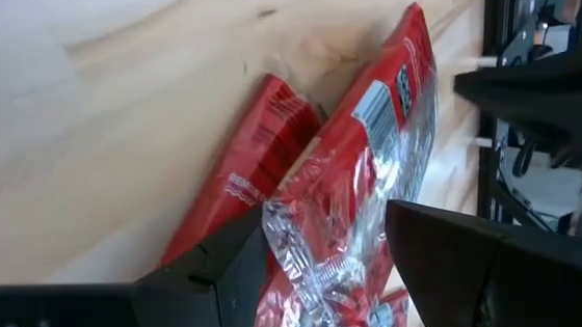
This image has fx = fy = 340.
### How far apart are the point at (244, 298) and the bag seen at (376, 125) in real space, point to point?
107 mm

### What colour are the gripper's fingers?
Black

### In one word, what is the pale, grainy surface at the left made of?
Wood

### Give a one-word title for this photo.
Packets

